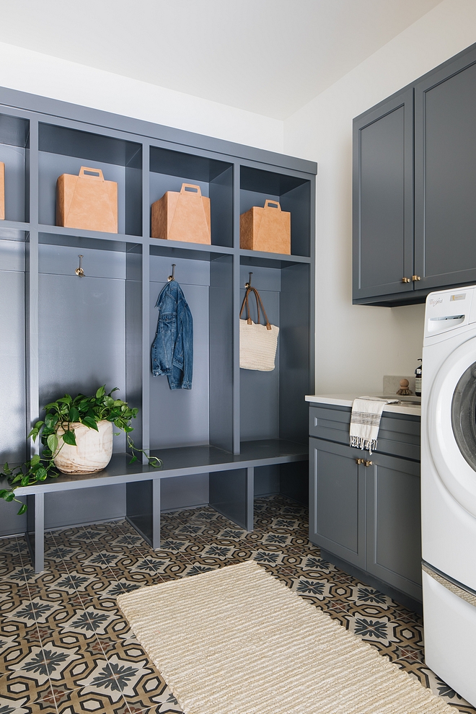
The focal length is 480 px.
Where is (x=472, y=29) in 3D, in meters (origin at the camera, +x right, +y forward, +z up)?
(1.17, 2.41, 1.63)

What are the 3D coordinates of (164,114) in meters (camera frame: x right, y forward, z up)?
(-0.53, 3.47, 1.74)

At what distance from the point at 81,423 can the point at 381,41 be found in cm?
285

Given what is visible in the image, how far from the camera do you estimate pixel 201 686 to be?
160cm

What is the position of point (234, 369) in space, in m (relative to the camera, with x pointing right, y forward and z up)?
(-0.02, 3.16, -0.08)

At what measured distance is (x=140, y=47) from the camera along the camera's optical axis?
2984 millimetres

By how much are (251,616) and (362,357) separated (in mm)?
1701

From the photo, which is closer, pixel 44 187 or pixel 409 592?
pixel 409 592

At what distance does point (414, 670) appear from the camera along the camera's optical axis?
1687 millimetres

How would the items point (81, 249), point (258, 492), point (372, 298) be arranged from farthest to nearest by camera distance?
point (258, 492) > point (81, 249) > point (372, 298)

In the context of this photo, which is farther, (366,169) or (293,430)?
(293,430)

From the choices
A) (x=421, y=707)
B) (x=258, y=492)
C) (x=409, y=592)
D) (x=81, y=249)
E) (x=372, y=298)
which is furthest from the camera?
(x=258, y=492)

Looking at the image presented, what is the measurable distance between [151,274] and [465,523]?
2507 mm

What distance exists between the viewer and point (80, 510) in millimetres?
3145

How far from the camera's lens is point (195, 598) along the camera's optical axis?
7.23 feet

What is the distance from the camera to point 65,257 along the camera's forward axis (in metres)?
3.08

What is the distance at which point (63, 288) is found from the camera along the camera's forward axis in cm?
309

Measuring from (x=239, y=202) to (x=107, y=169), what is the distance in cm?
91

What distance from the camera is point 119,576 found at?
7.95 ft

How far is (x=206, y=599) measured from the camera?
219 centimetres

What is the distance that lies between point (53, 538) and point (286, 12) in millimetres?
3296

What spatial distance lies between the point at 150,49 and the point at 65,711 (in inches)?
132

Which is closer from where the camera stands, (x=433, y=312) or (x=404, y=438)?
(x=433, y=312)
